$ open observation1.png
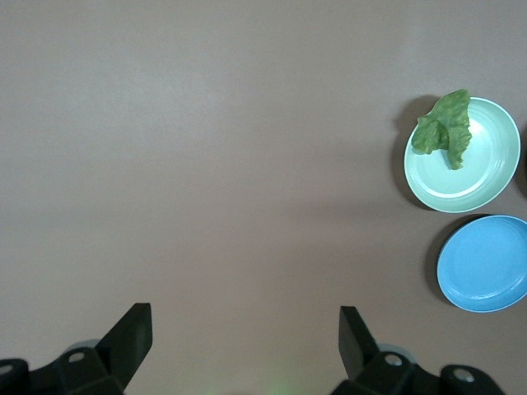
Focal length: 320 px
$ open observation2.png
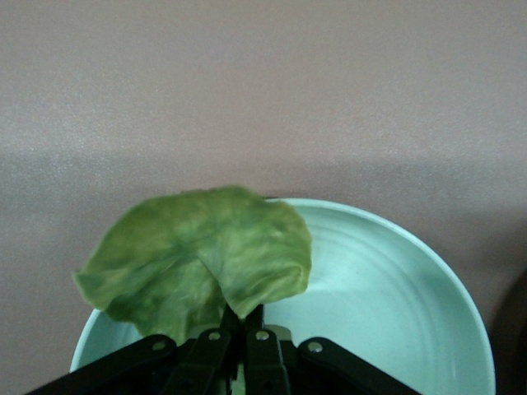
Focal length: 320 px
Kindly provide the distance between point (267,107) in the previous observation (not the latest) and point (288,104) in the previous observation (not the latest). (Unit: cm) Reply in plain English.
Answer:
I'd say 3.6 centimeters.
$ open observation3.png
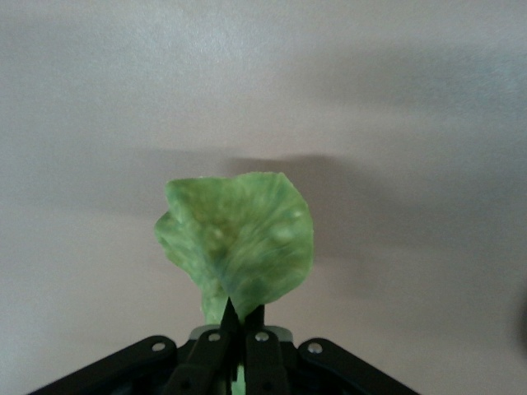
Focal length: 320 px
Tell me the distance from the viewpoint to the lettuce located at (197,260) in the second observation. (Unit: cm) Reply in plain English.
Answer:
Approximately 13.6 centimeters.
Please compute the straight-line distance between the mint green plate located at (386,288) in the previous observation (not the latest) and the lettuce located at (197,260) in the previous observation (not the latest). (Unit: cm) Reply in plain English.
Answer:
Roughly 9.5 centimeters.
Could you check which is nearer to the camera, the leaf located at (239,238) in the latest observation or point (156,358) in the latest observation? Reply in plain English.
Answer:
Point (156,358) in the latest observation is nearer the lens.
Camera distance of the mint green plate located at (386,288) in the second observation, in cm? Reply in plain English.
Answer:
Approximately 16.1 centimeters.
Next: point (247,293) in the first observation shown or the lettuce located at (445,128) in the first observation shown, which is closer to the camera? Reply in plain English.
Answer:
The lettuce located at (445,128) in the first observation shown is closer to the camera.
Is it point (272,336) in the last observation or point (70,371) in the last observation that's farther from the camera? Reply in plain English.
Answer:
Point (70,371) in the last observation is farther.
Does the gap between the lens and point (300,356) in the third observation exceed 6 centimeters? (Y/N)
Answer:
Y
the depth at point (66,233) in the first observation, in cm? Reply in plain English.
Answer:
60.1 centimeters from the camera.
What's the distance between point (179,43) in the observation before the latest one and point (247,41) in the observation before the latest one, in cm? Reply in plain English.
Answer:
That's roughly 3.3 centimeters.
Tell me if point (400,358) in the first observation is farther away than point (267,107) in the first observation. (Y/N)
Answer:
N
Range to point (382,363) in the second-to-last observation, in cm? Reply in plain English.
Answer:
Somewhere near 16.7 centimeters.
